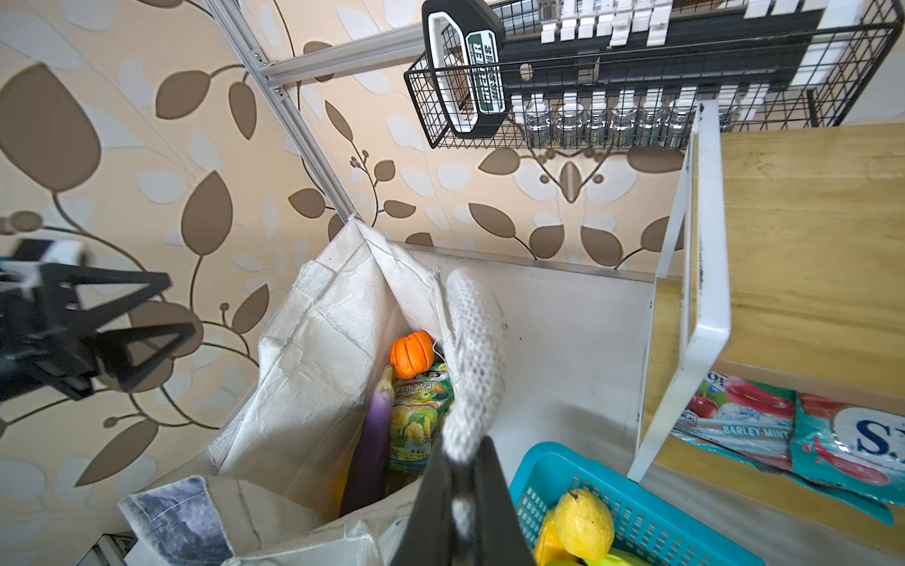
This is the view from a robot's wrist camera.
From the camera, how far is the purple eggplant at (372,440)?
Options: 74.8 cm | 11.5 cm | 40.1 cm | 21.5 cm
40.1 cm
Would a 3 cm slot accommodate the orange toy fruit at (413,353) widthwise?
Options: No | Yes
No
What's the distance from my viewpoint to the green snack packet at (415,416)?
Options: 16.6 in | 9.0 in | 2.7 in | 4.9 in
16.6 in
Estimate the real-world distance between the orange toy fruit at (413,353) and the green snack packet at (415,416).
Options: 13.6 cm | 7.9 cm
7.9 cm
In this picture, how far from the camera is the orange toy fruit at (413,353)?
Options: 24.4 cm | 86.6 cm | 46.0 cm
46.0 cm
